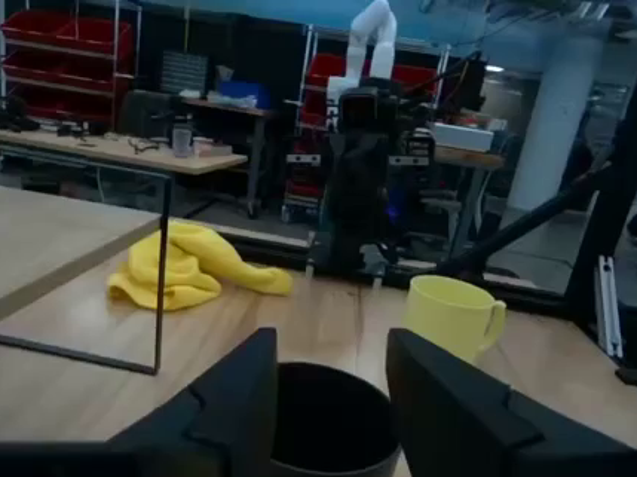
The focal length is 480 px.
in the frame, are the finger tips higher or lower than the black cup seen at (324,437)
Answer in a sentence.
In the frame, the finger tips appear higher than the black cup seen at (324,437).
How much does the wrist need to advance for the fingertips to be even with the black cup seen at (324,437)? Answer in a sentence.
The approach depth from the fingertips to the black cup seen at (324,437) is about 0.097 m.
